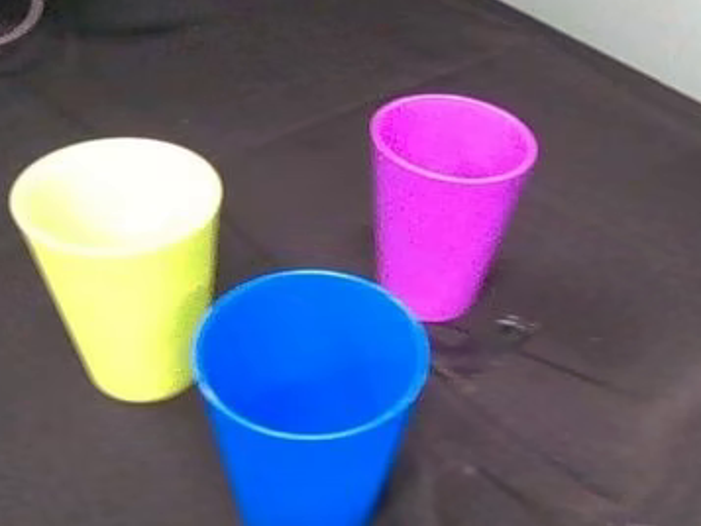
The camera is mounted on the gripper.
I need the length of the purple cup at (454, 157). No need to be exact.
I'd guess 9 centimetres.
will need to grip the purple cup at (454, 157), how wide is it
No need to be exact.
That'd be about 5 centimetres.
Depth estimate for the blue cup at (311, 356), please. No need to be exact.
The camera is 26 centimetres from the blue cup at (311, 356).
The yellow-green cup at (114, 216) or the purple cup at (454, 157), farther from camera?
I'd go with the purple cup.
